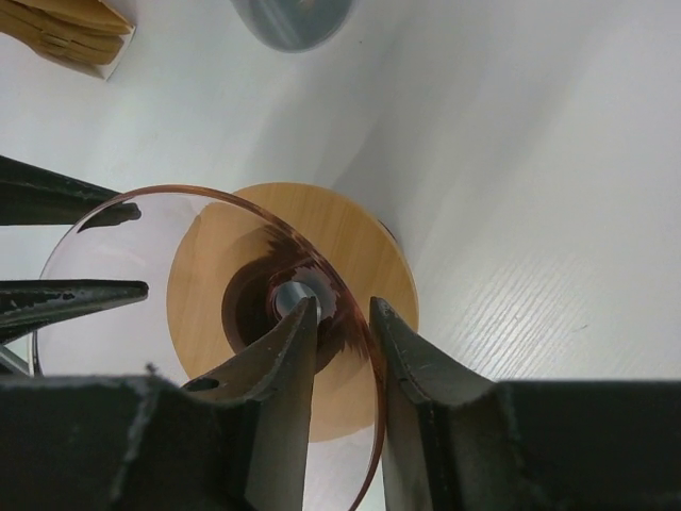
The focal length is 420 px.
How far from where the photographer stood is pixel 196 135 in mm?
339

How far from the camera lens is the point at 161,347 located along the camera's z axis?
0.19 meters

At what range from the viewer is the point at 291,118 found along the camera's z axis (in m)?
0.32

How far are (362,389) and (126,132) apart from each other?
30.7 cm

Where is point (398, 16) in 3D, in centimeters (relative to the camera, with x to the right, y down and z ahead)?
(3.8, -17.1, 29.2)

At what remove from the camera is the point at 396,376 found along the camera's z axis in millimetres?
80

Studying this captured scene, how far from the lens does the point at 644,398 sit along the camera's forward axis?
3.3 cm

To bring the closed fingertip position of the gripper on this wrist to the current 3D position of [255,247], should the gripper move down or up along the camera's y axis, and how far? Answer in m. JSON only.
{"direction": "up", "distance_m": 0.022}

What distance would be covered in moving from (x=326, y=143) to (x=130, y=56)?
0.19 m

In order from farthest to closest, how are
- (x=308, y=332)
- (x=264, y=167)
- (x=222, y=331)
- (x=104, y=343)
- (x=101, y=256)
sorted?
1. (x=264, y=167)
2. (x=222, y=331)
3. (x=104, y=343)
4. (x=101, y=256)
5. (x=308, y=332)

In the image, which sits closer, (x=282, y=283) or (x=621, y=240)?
(x=282, y=283)

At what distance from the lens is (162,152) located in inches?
13.72

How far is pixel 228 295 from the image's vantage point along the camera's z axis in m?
0.20

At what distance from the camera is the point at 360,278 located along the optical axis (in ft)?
0.58

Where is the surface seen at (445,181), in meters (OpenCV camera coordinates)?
(0.072, -0.055, 0.299)

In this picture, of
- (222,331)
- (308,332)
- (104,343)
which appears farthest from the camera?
(222,331)

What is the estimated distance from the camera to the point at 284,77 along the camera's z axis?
1.036ft

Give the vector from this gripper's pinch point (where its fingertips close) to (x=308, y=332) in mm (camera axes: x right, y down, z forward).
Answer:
(-10, 5, -29)

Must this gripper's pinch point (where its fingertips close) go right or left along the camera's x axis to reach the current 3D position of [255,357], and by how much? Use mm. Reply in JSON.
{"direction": "left", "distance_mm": 18}

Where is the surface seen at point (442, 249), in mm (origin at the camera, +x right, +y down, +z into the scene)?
(71, -7, 305)

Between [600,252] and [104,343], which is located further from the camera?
[600,252]

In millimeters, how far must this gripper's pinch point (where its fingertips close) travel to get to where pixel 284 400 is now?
72

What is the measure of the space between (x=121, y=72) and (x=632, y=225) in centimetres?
41.0

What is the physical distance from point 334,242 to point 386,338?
0.08 metres

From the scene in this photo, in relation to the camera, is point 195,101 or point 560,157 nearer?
point 560,157

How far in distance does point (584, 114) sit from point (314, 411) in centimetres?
25.3

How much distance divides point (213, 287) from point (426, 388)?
146 millimetres
